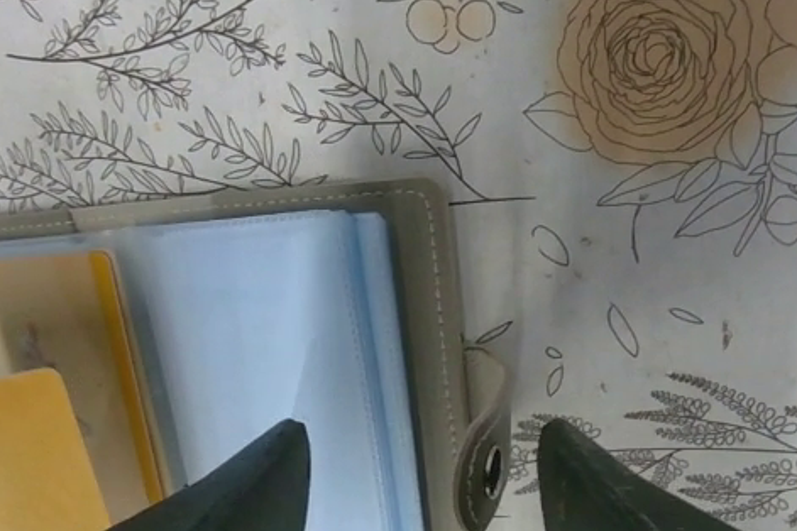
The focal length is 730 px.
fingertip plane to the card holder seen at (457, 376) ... 1.0 in.
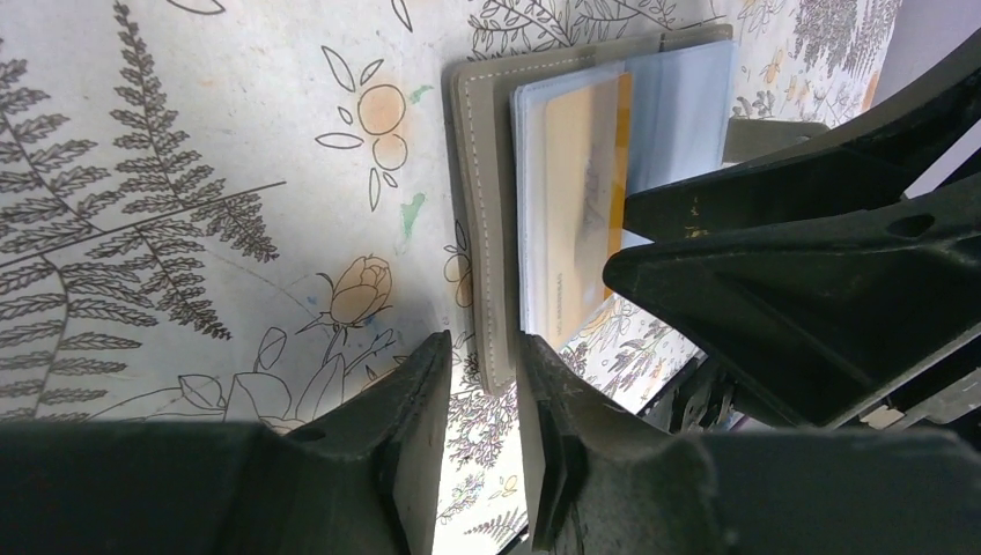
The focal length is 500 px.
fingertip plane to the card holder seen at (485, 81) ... 1.6 in.
